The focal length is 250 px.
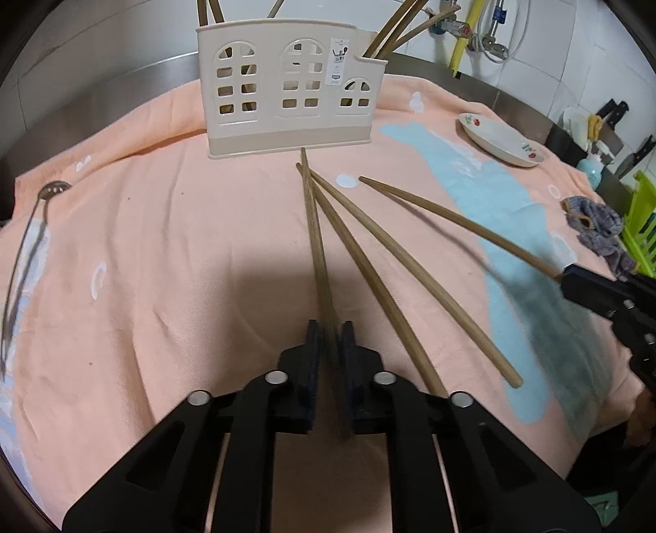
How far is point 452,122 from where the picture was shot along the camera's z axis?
381 mm

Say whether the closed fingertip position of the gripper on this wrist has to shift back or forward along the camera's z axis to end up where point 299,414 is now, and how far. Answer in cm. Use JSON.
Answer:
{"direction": "back", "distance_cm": 6.3}

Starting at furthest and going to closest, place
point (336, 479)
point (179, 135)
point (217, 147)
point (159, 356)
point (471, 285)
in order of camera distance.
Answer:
point (179, 135) → point (217, 147) → point (471, 285) → point (159, 356) → point (336, 479)

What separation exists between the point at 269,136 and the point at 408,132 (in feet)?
0.716

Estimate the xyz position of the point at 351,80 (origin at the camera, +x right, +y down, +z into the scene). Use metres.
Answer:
(0.022, -0.188, 0.206)

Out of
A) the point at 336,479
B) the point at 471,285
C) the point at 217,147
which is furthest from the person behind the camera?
the point at 217,147

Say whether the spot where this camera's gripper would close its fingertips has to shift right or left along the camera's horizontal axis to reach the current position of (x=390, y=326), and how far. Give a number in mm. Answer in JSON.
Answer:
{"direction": "right", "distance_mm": 33}

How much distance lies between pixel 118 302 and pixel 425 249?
0.213 metres

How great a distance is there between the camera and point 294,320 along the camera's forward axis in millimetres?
129

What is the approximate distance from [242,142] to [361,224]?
153 mm

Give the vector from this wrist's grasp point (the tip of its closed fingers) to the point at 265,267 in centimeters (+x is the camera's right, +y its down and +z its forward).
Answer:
(-3.8, -3.3, 1.8)

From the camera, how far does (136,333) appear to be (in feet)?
0.352

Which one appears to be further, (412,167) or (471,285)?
(412,167)

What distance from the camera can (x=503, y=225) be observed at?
20.9 cm

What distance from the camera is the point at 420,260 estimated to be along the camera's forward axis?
0.167 meters

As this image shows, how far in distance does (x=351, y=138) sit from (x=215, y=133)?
0.153m

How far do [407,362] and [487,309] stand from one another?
0.075 metres

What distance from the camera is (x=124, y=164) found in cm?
20.6

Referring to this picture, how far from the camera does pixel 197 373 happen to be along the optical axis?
10.3 centimetres

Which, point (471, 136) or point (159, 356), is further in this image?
point (471, 136)

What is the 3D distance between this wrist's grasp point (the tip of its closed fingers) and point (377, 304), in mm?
32

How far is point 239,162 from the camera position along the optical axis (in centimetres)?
22.3

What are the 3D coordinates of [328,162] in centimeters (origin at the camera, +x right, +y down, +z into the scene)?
(-0.2, -10.2, 23.8)

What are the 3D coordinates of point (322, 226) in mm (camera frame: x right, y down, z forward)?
(-5, -27, 176)

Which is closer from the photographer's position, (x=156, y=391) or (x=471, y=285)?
(x=156, y=391)

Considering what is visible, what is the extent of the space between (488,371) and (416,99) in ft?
1.469

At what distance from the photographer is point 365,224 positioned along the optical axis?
181 mm
